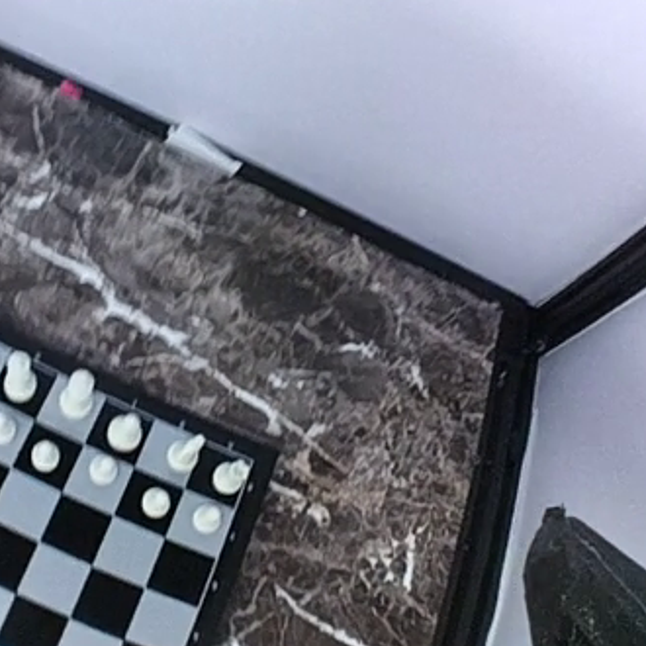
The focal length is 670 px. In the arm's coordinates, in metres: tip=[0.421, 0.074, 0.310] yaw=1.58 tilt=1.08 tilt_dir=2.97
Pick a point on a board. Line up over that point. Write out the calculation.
Board: pixel (104, 592)
Where the gripper would land: (91, 606)
Error right in the picture ~ 0.007 m
Error up in the picture ~ 0.009 m
Picture right, in the arm's axes = (cos(yaw), sin(yaw)) = (cos(1.58), sin(1.58)) = (-0.009, 1.000)
Picture up, in the arm's axes = (-sin(yaw), cos(yaw)) = (-1.000, -0.009)
Move = error right * picture right + error up * picture up = 0.007 * (-0.009, 1.000) + 0.009 * (-1.000, -0.009) = (-0.009, 0.007) m
Target = tip + move = (0.421, 0.074) + (-0.009, 0.007) = (0.412, 0.081) m
Length of the move = sqrt((-0.009)**2 + 0.007**2) = 0.011 m
Already lined up (within 0.02 m)? 0.011 < 0.02, so yes
